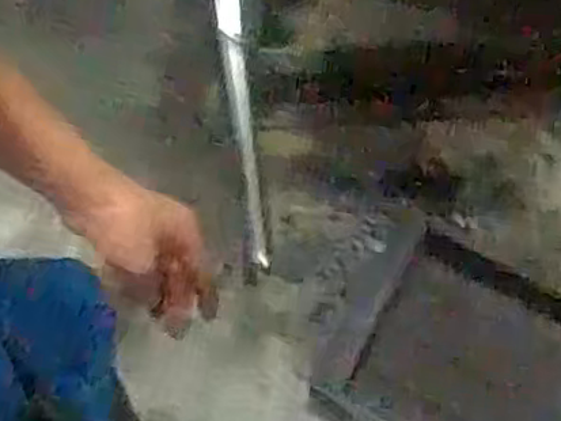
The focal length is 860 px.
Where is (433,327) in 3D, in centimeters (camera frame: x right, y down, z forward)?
(23.8, 18.0, 132.8)

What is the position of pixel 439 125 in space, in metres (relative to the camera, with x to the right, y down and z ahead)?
(0.280, -0.149, 1.487)

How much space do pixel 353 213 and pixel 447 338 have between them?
24.8cm

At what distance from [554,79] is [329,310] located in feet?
1.79

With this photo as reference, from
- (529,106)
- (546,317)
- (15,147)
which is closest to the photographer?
(15,147)

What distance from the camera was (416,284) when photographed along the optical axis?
1350mm

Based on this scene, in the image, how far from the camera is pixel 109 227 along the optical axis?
57.6 cm

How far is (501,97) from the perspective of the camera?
57.41 inches

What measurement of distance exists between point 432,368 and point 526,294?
0.19 meters

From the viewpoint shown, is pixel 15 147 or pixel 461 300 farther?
pixel 461 300

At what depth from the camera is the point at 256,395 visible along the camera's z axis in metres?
1.36

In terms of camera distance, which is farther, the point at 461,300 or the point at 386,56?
the point at 386,56

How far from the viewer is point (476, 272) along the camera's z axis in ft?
4.40

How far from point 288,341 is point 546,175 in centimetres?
51.8

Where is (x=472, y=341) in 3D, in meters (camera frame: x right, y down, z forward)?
(0.294, 0.199, 1.312)

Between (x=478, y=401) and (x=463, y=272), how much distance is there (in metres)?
0.20

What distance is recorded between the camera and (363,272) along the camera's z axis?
1369 millimetres

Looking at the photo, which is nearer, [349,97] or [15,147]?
[15,147]

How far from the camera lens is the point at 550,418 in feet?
4.11

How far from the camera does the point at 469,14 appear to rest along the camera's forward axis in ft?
4.72

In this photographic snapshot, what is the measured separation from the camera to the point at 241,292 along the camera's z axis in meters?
1.39

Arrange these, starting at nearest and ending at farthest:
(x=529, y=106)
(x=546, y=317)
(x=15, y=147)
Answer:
1. (x=15, y=147)
2. (x=546, y=317)
3. (x=529, y=106)

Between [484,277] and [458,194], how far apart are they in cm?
13.9
